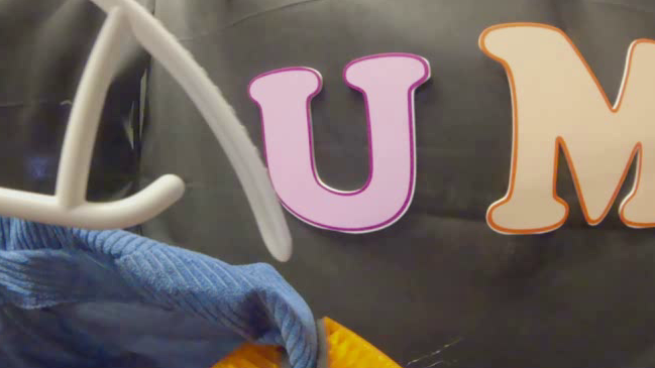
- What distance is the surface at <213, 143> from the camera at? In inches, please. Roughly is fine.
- 24 inches
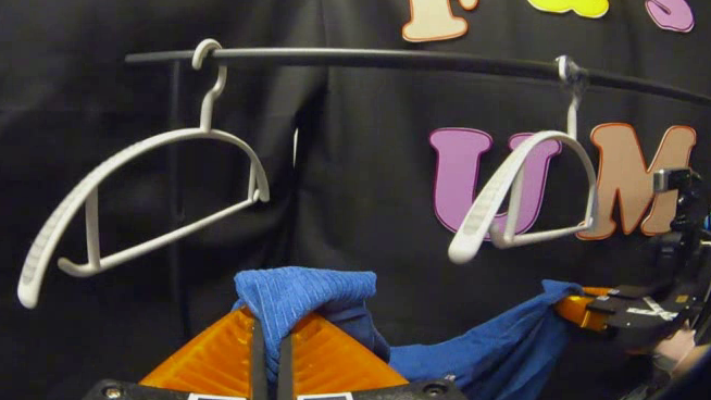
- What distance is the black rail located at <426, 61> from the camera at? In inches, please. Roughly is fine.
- 10 inches
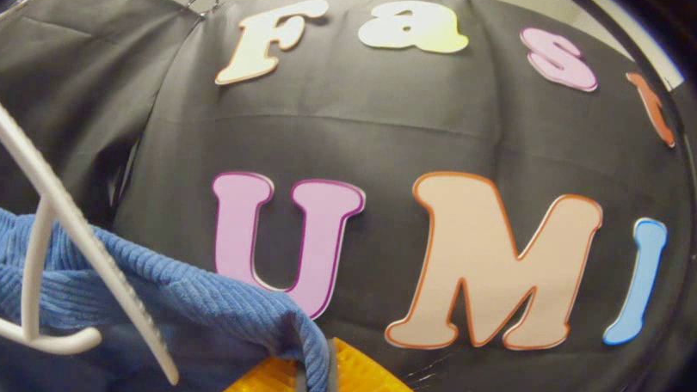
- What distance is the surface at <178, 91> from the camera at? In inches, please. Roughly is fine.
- 25 inches
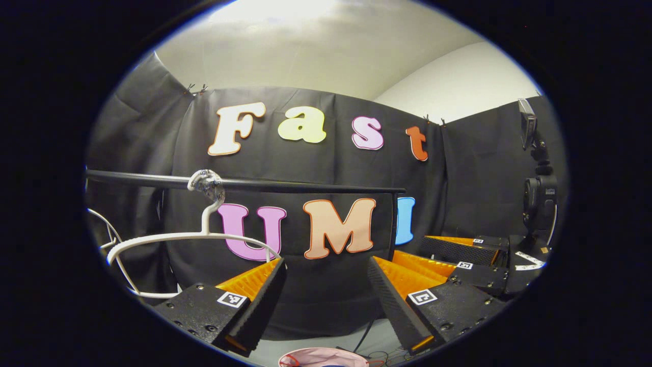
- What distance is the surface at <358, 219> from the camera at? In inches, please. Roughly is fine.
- 25 inches
